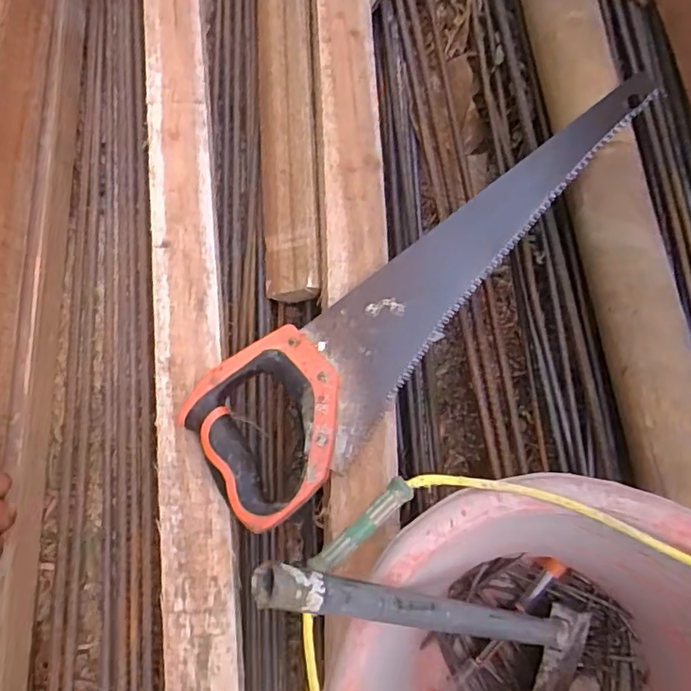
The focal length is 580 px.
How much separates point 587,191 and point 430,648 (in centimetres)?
42.7

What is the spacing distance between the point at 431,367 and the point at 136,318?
0.298 m

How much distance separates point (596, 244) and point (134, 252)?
17.47 inches

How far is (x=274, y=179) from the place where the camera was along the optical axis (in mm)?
577

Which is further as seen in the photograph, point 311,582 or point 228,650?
point 228,650

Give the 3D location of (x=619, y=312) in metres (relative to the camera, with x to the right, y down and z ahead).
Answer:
(0.237, -0.028, 0.504)

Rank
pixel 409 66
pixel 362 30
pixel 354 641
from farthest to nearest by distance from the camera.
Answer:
1. pixel 409 66
2. pixel 362 30
3. pixel 354 641

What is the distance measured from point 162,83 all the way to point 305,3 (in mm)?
170

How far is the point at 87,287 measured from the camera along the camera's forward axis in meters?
0.587

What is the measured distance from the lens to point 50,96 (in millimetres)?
564

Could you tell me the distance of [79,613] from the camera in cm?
51.3

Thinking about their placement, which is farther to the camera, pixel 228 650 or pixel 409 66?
pixel 409 66

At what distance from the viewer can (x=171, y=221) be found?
1.766ft

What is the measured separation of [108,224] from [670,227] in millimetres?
557

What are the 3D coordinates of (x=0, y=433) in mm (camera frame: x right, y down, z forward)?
(-272, 70, 460)

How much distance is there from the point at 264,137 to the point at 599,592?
0.524m

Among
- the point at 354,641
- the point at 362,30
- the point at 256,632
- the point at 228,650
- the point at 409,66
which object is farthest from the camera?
the point at 409,66

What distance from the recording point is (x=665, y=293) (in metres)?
0.490

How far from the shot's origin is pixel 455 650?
1.627 ft

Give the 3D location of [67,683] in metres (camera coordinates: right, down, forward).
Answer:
(-0.240, 0.292, 0.504)

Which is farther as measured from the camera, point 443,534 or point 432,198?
point 432,198

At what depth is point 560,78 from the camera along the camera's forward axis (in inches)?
22.47

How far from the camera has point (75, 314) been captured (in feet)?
1.901
